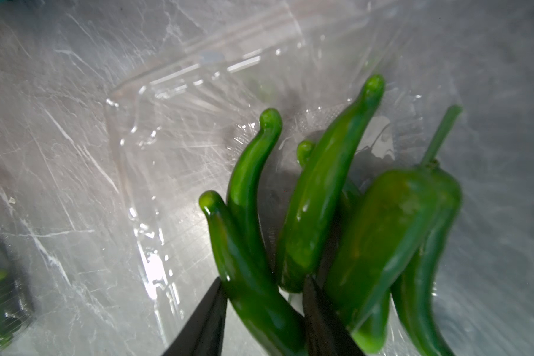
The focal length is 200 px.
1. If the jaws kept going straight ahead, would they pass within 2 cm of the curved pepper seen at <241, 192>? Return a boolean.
False
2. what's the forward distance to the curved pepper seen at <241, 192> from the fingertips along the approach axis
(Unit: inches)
Around 1.0 in to go.
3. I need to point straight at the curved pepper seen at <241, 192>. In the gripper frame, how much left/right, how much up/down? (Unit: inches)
It's 0.5 in left and 1.4 in up in the gripper's frame.
